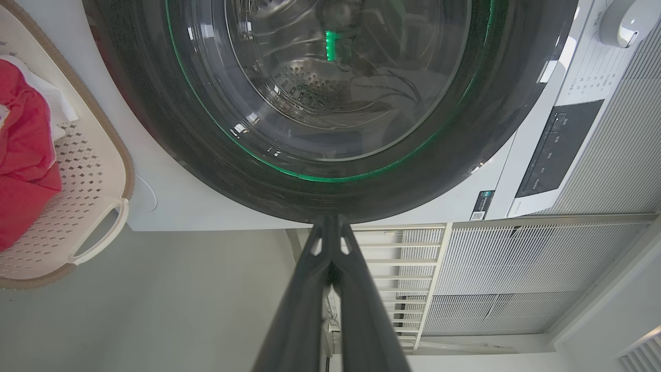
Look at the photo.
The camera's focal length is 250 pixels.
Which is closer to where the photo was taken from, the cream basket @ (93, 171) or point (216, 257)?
cream basket @ (93, 171)
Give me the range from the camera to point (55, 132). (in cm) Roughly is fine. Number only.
33
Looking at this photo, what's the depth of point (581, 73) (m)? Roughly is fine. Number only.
0.28
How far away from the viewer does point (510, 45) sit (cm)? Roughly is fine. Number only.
26
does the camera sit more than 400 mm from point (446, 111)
no
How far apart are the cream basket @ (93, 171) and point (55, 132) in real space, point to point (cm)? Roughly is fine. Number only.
7
